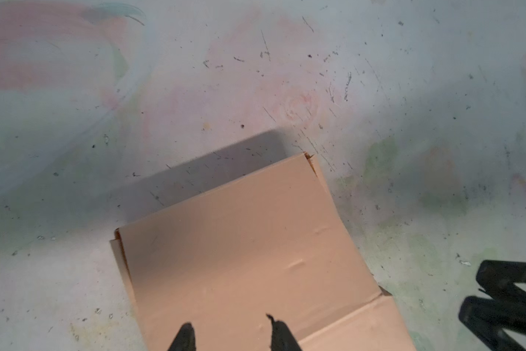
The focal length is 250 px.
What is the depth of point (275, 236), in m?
0.163
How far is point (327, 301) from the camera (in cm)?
15.3
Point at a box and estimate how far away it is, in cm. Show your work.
Location: (247, 251)
Edge pixels: (148, 347), (362, 259)
Size in pixels = √((362 - 148)² + (347 - 259)²) = 231 px
Real size ≈ 14.1 cm
Depth = focal length · real size / size in pixels = 250 · 14.1 / 231 = 15.3 cm
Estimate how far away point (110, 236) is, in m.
0.203
